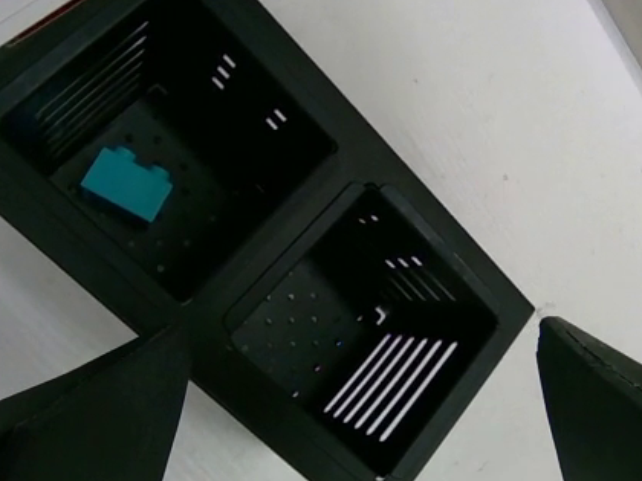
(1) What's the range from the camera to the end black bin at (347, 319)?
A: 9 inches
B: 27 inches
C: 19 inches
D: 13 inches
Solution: D
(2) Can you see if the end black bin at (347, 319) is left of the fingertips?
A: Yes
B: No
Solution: A
